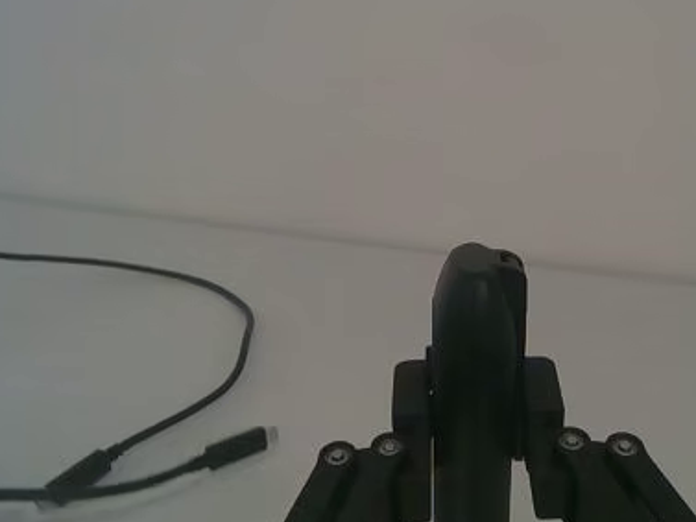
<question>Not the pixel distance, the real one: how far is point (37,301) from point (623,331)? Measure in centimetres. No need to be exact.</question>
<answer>39</answer>
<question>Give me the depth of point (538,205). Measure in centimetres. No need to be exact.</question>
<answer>56</answer>
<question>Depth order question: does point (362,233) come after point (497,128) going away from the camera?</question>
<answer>Yes.</answer>
